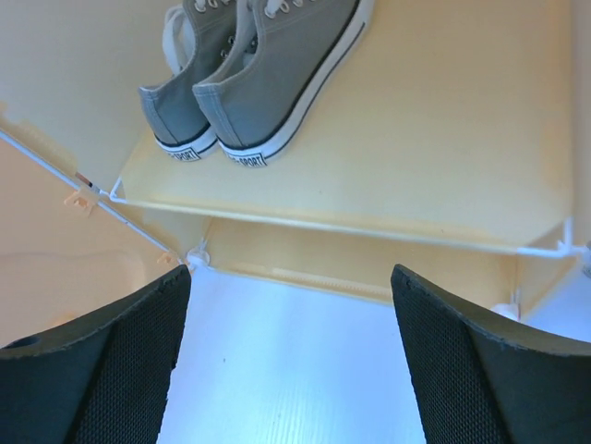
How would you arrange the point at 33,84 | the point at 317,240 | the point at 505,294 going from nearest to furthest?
the point at 33,84
the point at 505,294
the point at 317,240

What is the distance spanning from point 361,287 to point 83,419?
327 mm

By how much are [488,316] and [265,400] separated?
309mm

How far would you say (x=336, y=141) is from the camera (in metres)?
0.278

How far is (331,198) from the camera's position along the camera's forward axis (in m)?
0.253

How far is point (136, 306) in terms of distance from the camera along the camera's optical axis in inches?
3.95

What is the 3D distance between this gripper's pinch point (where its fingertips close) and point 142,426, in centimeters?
7.3

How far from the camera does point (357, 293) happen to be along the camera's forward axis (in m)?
0.377

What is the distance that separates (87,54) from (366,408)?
1.198 ft

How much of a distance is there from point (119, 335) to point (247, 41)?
24.7cm

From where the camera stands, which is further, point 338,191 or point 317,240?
point 317,240

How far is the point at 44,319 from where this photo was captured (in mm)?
294

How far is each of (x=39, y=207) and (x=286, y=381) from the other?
264 millimetres

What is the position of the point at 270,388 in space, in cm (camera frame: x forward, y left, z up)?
(35.5, 2.3, -16.4)

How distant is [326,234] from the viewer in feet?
1.389

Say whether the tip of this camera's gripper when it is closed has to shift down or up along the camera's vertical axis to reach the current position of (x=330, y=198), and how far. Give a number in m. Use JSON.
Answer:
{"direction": "up", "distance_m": 0.038}

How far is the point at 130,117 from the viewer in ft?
1.007

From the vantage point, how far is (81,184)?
291mm

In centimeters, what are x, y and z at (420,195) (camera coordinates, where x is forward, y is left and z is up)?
(23.5, -8.3, 1.8)

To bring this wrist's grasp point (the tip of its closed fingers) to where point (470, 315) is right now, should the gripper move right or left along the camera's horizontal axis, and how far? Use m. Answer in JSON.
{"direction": "right", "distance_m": 0.047}

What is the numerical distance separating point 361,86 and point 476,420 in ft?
0.887

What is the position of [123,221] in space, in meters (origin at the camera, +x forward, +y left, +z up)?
(0.336, 0.159, 0.001)

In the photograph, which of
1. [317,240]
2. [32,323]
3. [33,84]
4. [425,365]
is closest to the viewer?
[425,365]

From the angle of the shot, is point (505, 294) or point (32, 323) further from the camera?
point (505, 294)

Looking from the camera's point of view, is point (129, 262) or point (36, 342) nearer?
point (36, 342)

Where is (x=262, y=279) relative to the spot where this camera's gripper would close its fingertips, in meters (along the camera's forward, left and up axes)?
(0.270, 0.034, -0.045)

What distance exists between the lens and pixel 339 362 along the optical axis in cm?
34.8
